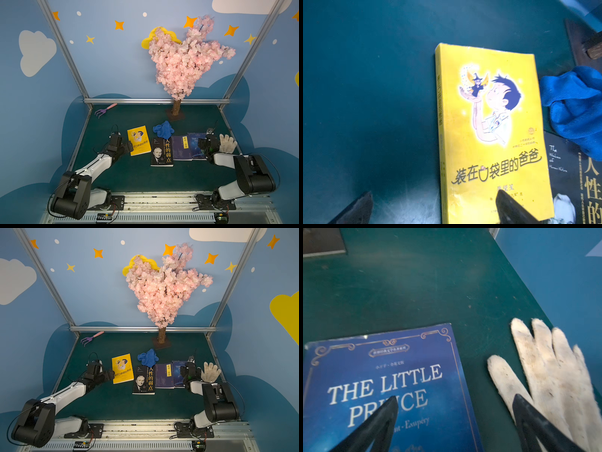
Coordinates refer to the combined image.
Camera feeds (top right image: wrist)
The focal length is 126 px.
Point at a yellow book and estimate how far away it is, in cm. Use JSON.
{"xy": [489, 126], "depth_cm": 14.8}
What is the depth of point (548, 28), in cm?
25.5
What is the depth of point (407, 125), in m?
0.14
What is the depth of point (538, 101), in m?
0.18
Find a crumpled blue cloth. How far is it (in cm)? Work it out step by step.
Pixel: (578, 110)
Opposite edges: (577, 66), (577, 144)
Size in pixels = 144 - 66 = 78 px
Actual size: about 12.2 cm
Distance from the camera = focal length * actual size / size in pixels = 126 * 12.2 / 78 = 19.7 cm
